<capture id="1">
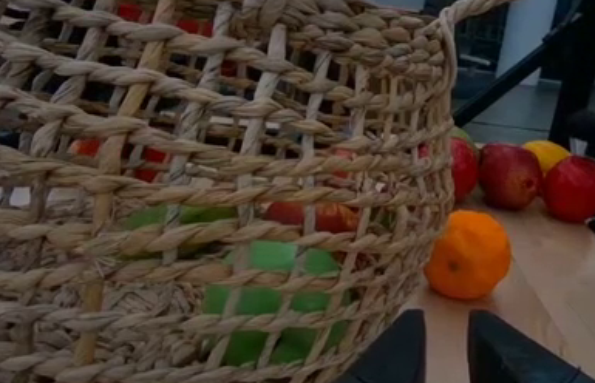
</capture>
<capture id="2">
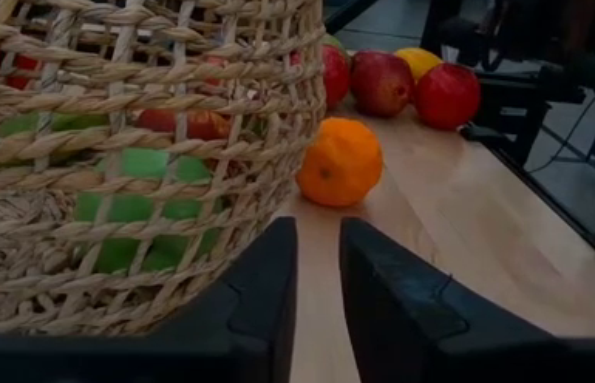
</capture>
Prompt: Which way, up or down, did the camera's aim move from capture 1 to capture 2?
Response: Down

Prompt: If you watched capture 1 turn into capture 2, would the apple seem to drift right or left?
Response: Left

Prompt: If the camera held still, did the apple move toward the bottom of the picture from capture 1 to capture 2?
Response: No

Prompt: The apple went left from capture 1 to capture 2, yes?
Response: Yes

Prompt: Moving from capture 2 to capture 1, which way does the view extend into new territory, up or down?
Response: Up

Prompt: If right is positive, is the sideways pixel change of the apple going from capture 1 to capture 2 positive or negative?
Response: Negative

